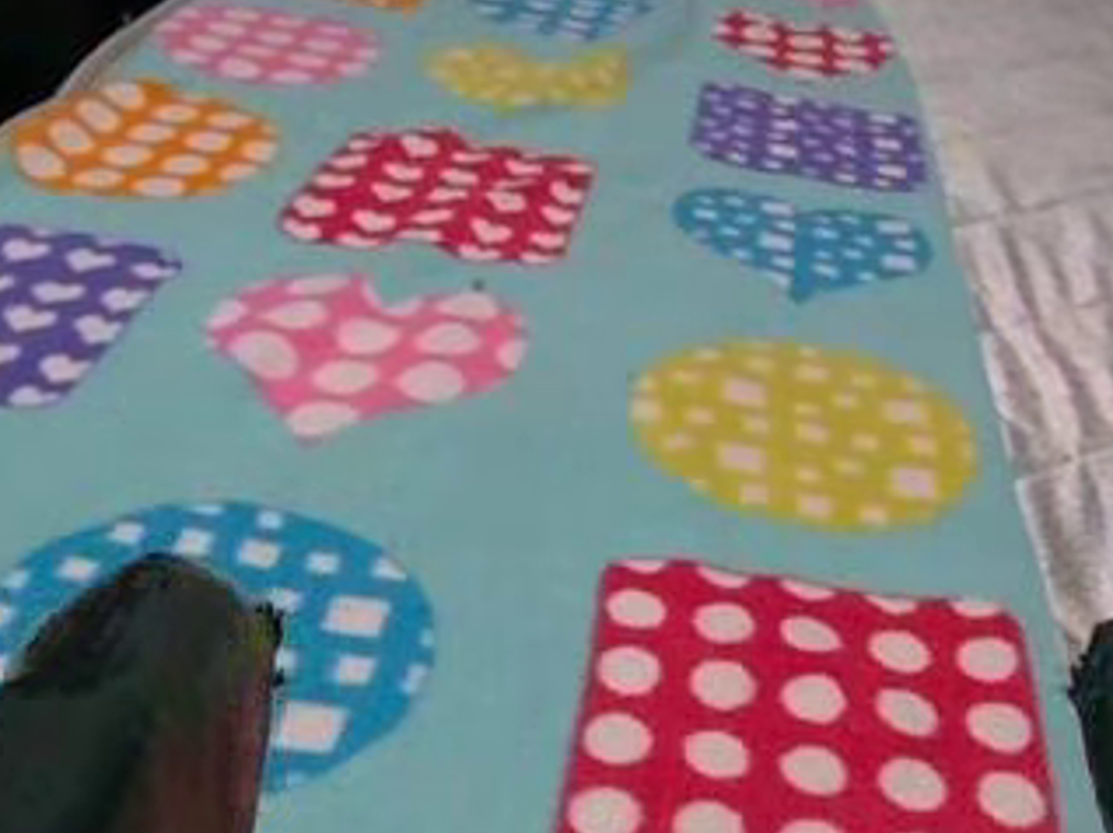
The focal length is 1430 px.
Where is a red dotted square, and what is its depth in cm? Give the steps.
Position in the image: (799, 754)
Endpoints: (578, 721), (1052, 791)
Span in the image = √((1052 − 578)² + (791 − 721)²) = 479 px
Actual span ≈ 13.6 cm
Depth = focal length × actual span ÷ span in the image = 1430 × 13.6 ÷ 479 = 40.6 cm
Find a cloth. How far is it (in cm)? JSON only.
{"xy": [481, 288], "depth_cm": 61.5}
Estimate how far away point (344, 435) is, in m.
0.512
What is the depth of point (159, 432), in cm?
50.0
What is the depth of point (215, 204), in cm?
65.4
